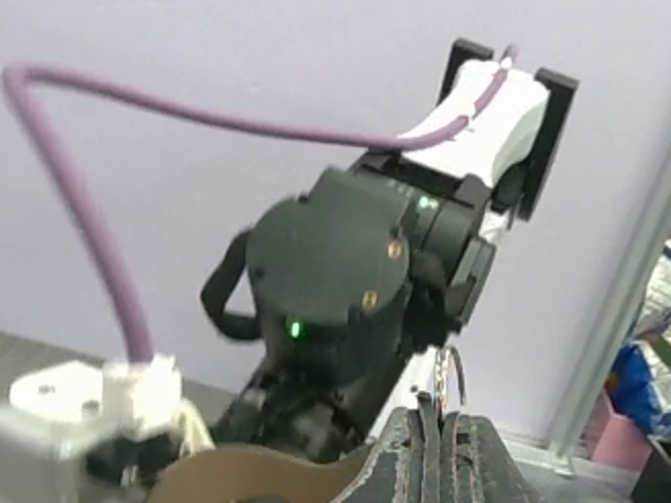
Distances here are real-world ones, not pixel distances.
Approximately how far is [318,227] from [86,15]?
59.2 centimetres

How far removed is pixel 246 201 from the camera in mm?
841

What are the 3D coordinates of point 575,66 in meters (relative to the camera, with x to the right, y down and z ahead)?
(0.233, -0.179, 0.771)

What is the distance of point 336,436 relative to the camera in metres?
0.319

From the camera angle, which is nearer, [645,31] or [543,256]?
[645,31]

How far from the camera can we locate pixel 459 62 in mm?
544

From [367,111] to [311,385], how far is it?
526 millimetres

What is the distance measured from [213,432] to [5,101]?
60.4 cm

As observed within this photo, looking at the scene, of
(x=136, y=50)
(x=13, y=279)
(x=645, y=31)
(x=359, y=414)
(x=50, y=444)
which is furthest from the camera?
(x=13, y=279)

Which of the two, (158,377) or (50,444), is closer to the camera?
(50,444)

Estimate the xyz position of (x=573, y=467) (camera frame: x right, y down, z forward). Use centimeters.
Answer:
(27.2, 24.7, 87.7)

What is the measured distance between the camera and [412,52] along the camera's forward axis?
0.781 metres

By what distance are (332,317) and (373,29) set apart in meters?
0.561

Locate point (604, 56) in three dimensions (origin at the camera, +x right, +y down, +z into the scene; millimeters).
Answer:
(259, -189, 766)

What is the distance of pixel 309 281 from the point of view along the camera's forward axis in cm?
27.5

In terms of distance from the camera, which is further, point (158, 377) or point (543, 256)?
point (543, 256)

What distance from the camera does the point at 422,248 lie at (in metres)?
0.357

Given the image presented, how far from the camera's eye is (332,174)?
0.982 feet

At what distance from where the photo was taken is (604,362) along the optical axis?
857 mm

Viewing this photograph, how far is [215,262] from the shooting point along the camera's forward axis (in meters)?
0.862

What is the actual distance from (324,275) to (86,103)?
611 mm

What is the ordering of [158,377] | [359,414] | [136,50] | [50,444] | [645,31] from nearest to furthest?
[50,444]
[158,377]
[359,414]
[645,31]
[136,50]

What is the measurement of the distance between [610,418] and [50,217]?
25.13 inches
